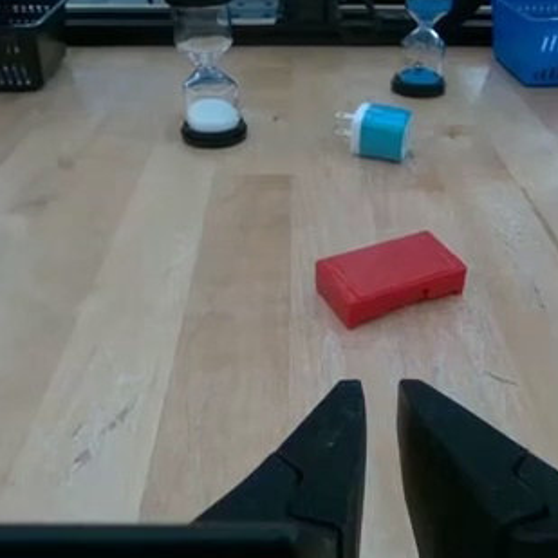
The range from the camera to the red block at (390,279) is 26 cm.
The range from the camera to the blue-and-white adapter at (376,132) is 37 cm.
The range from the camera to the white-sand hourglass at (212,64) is 38 cm.
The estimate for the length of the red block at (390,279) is 6 cm.
